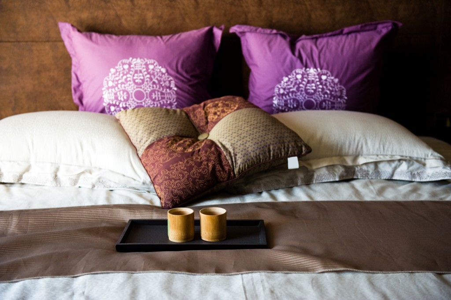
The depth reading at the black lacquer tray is 1.4 m.
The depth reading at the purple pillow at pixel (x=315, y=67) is 2.1 m.
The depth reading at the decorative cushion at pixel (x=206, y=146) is 1.7 m.
